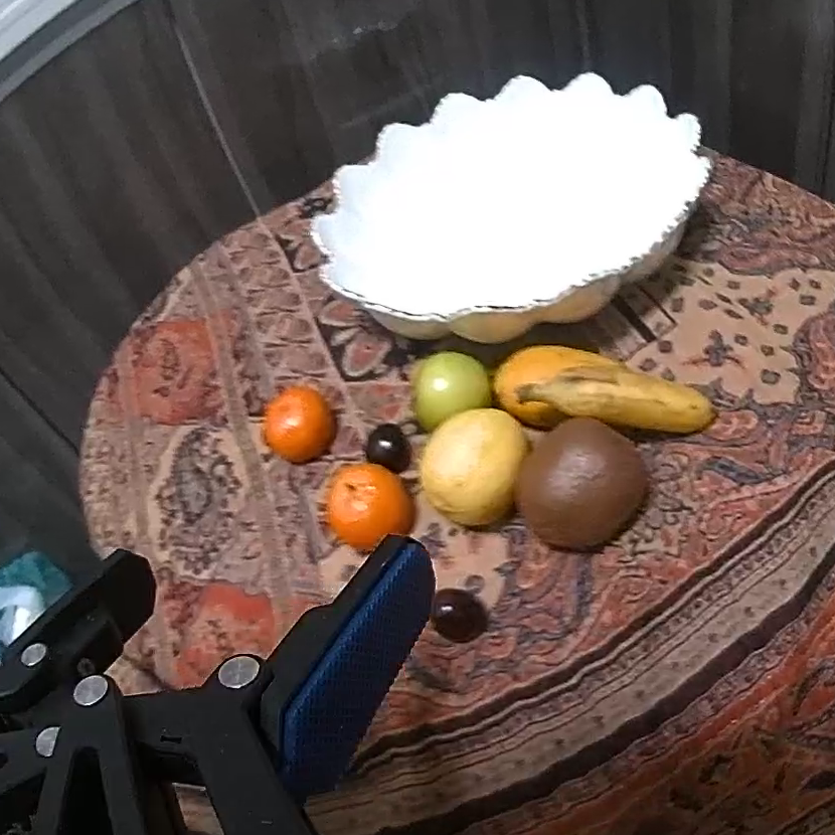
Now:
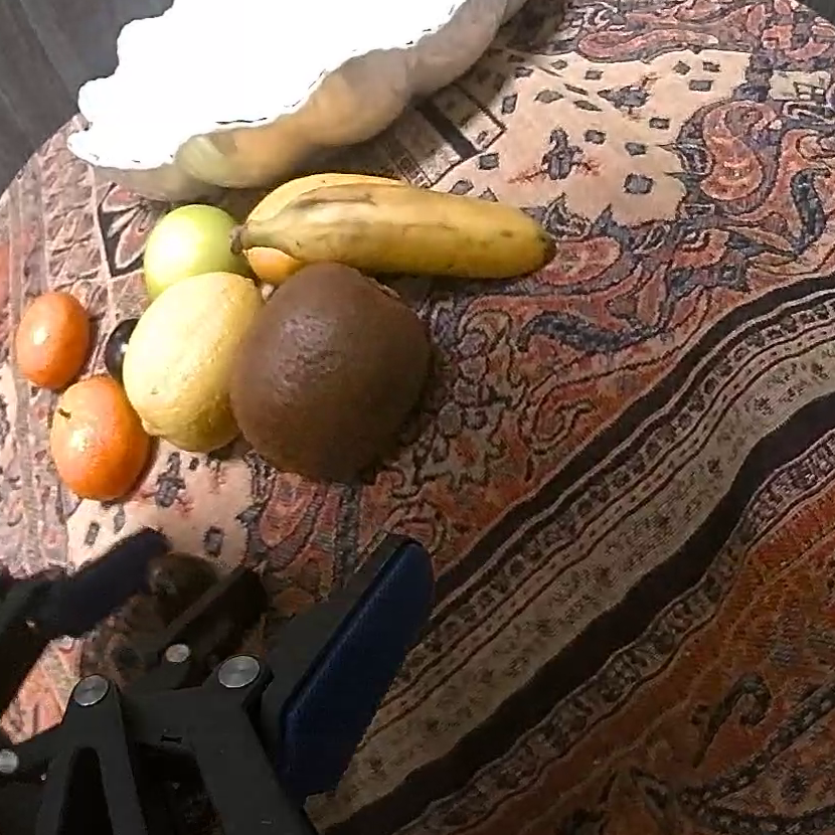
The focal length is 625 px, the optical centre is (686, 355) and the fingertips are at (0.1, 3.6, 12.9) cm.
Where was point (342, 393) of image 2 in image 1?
[606, 499]
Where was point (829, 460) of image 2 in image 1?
out of view
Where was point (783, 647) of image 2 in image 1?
out of view
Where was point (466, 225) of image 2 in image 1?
[670, 402]
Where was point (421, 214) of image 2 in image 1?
[644, 393]
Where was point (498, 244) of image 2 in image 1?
[687, 414]
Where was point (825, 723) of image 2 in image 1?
out of view
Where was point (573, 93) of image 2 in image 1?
[723, 302]
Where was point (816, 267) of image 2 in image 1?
out of view
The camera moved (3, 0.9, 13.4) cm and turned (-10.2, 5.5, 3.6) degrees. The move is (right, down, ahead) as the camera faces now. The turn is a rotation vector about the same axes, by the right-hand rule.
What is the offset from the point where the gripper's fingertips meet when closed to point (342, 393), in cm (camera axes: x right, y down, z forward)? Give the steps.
In image 1: (606, 499)
Lens distortion: too large to triangulate
Depth: about 14.7 cm
Right of the camera: about -9.1 cm
Down from the camera: about 1.0 cm
Offset = (right, down, depth) - fingertips = (-9.1, 1.0, 14.7) - (0.1, 3.6, 12.9) = (-9.2, -2.6, 1.8) cm
If I closed now, would that point be between the fingertips? no
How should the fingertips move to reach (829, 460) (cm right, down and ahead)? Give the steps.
In image 1: out of view, so can't triangulate
Depth: about 15.9 cm
Right of the camera = (x - centre x) * depth / focal length = (829 - 686) * 15.9 / 625 = 3.6 cm
Down from the camera = (y - centre y) * depth / focal length = (460 - 355) * 15.9 / 625 = 2.7 cm
Offset = (right, down, depth) - fingertips = (3.6, 2.7, 15.9) - (0.1, 3.6, 12.9) = (3.5, -0.9, 3.0) cm
If I closed now, would that point be between the fingertips? no
